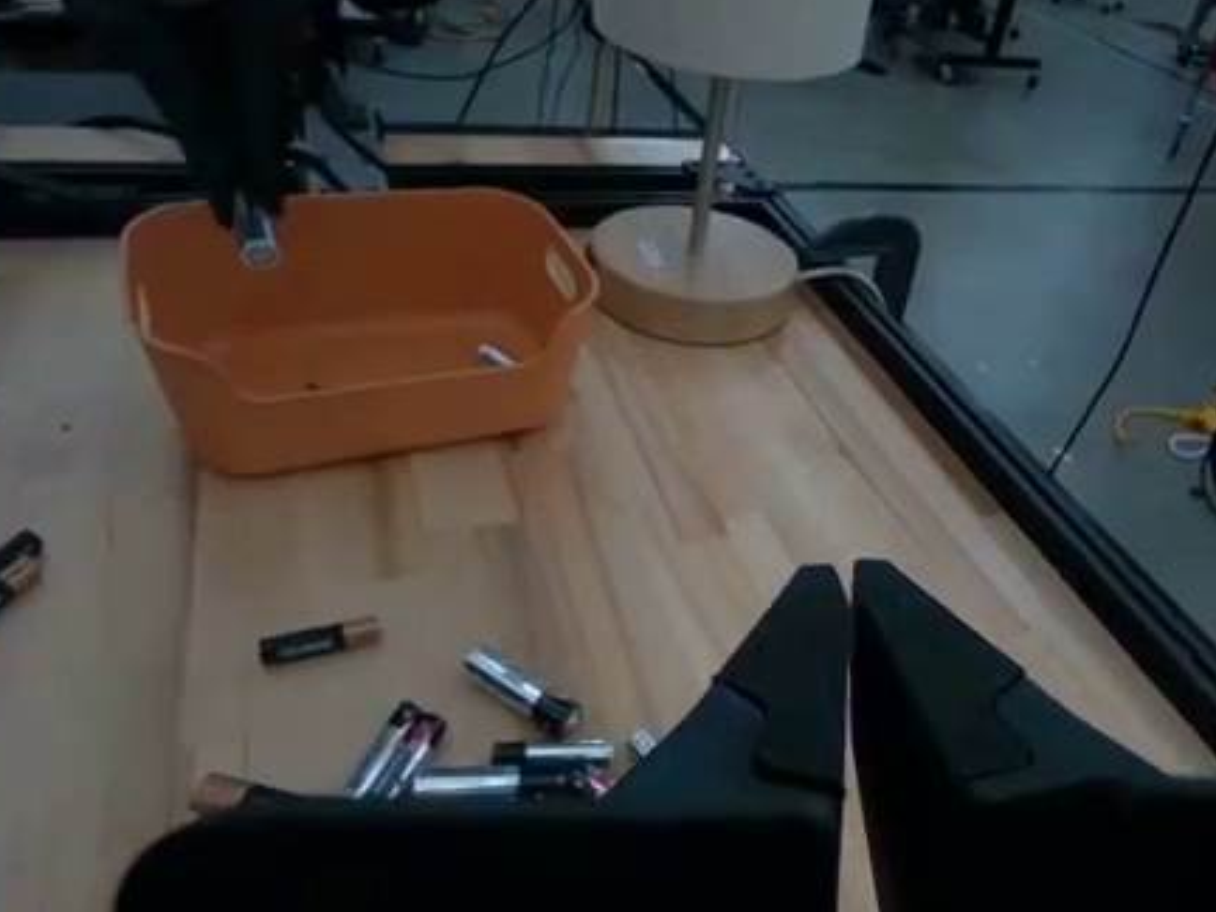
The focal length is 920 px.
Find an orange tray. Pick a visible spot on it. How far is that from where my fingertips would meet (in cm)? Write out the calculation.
Where the fingertips would meet: at (823, 599), depth ≈ 10.9 cm
Orange tray: at (316, 364), depth ≈ 49.5 cm
Ahead = object depth − fingertip depth = 49.5 − 10.9 = 38.6 cm
Right of the fingertips ≈ -23.8 cm
Down from the fingertips ≈ -6.1 cm
Straight-line distance = √(ahead² + right² + down²) = √(38.6² + (-23.8)² + (-6.1)²) = 45.8 cm
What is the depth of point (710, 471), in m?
0.481
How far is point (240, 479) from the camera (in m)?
0.419
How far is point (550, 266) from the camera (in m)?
0.509
